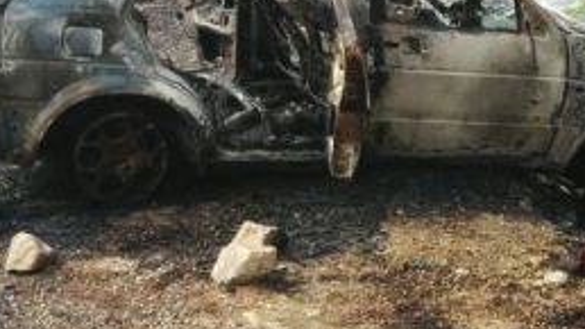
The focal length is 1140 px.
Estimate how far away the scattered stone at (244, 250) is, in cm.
469.1
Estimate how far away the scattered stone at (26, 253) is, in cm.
478.9
